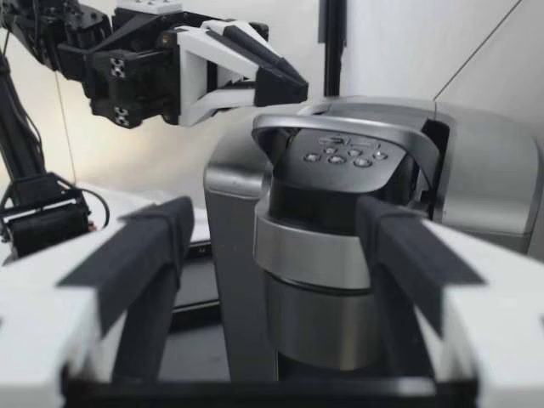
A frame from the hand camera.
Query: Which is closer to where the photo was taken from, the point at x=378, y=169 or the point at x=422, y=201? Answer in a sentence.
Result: Between the point at x=378, y=169 and the point at x=422, y=201, the one closer to the camera is the point at x=378, y=169.
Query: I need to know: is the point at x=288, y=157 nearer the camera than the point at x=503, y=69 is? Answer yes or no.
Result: Yes
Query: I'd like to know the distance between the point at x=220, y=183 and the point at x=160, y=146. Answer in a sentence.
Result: A straight line from the point at x=220, y=183 to the point at x=160, y=146 would be 62.1 cm long.
